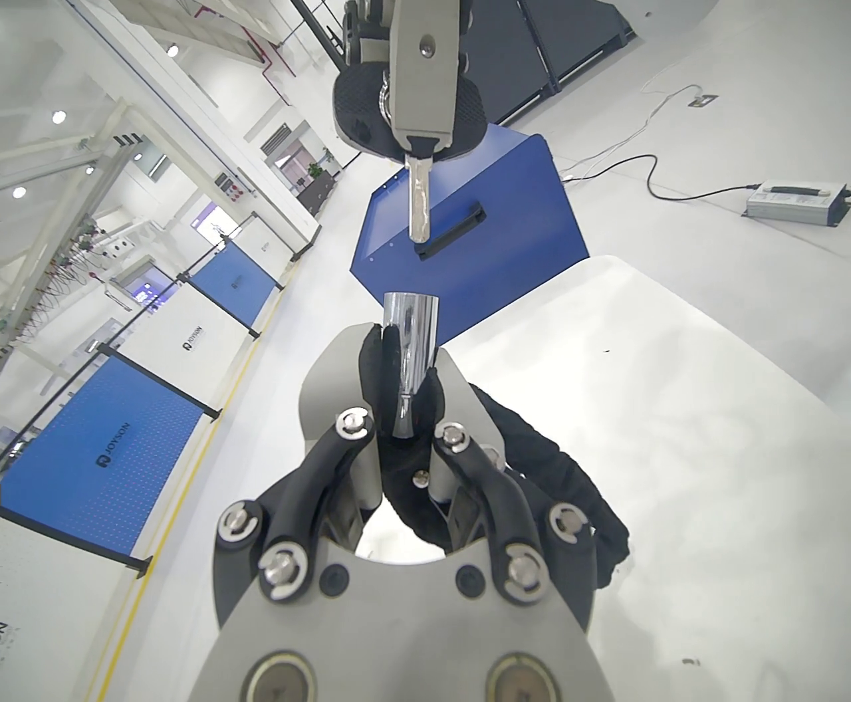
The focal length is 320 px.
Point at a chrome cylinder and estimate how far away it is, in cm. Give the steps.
Pixel: (412, 313)
Edge pixels: (407, 437), (411, 293)
Size in pixels = √((411 − 407)² + (437 − 293)²) = 144 px
True size ≈ 5.1 cm
Distance = focal length × true size ÷ size in pixels = 320 × 5.1 ÷ 144 = 11.3 cm
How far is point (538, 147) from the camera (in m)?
0.504
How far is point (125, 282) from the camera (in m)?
4.635
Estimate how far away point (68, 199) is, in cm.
407.2
